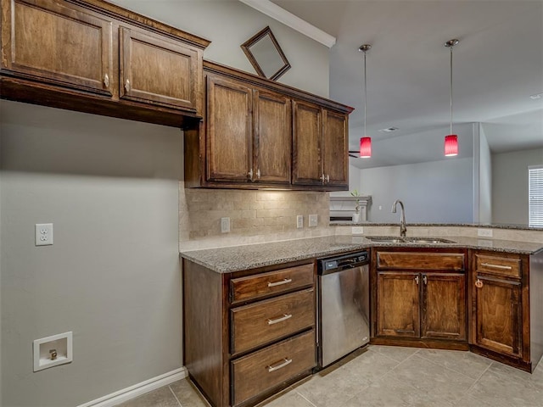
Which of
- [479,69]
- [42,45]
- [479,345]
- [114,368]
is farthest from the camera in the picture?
[479,69]

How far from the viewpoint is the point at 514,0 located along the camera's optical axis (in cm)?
240

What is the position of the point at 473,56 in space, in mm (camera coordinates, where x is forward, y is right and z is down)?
(3312, 2344, -1705)

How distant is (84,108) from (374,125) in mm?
5829

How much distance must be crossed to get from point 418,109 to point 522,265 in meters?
3.88

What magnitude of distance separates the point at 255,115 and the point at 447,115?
16.5 ft

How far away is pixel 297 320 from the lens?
1.97 m

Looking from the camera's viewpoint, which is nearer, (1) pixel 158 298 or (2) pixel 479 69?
(1) pixel 158 298

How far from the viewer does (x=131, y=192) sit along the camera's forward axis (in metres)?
1.91

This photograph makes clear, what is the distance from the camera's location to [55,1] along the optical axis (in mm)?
1364

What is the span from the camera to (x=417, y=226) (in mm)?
3074

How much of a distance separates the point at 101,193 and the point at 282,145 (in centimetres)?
135

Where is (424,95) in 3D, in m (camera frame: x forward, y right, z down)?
(4.53, 2.42, -1.71)

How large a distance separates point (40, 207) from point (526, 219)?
9.48m

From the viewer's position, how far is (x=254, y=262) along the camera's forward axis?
1777 mm

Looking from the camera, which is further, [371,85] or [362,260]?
[371,85]

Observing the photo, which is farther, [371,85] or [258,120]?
[371,85]

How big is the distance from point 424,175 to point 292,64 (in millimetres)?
7352

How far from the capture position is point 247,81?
2146 millimetres

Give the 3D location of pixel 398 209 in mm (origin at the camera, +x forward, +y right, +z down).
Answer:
(8820, 3913, 196)

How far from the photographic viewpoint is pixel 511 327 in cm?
221

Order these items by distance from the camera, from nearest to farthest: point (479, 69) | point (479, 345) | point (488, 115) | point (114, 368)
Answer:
point (114, 368) → point (479, 345) → point (479, 69) → point (488, 115)

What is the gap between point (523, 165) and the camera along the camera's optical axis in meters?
7.23
